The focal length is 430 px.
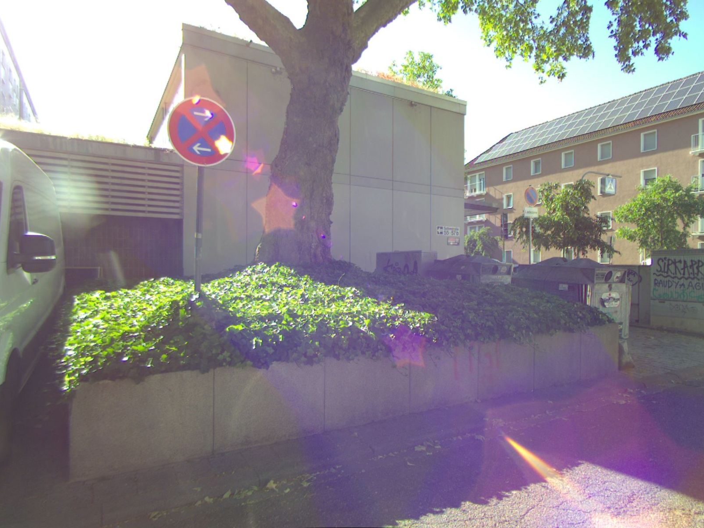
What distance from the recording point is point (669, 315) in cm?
1048

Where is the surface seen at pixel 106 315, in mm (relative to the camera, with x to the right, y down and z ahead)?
(-2373, 477, 4198)

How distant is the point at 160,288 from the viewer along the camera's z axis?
5725 mm

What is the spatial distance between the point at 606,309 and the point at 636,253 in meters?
32.2

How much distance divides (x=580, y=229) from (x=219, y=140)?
59.1 ft

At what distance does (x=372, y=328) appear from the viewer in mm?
4304

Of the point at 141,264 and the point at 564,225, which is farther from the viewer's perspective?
the point at 564,225

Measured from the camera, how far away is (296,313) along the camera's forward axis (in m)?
4.23

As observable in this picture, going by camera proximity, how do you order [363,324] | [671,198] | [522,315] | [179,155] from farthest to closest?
[671,198] → [522,315] → [363,324] → [179,155]

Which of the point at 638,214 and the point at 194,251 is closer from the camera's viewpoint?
the point at 194,251

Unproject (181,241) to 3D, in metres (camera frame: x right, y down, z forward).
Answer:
(-4.41, -0.56, 11.23)

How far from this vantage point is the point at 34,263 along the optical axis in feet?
11.6

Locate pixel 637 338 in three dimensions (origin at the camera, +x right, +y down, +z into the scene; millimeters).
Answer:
(5952, 1487, 8995)

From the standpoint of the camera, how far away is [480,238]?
1702 inches

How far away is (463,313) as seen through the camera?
5.08 metres

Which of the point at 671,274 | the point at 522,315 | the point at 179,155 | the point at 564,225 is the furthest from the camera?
the point at 564,225

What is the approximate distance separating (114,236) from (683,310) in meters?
14.2

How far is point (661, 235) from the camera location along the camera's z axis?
2515cm

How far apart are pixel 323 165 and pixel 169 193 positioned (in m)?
6.77

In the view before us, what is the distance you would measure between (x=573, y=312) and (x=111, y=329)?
5572mm

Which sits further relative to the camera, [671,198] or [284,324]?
[671,198]

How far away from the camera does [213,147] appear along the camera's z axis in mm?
4094

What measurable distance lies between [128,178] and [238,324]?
8.59m
